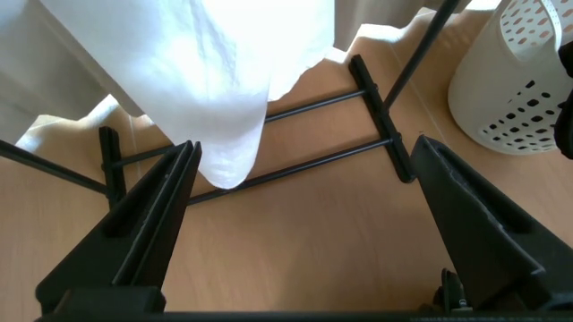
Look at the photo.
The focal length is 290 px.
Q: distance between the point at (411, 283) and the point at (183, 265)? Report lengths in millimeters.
555 mm.
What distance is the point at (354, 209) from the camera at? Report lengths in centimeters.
75.9 cm.
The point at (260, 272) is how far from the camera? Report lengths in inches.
28.1 in.
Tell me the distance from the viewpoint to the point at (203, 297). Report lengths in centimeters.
69.5 cm.
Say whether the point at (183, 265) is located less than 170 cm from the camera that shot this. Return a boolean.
True
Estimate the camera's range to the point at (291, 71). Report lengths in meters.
0.487 m.
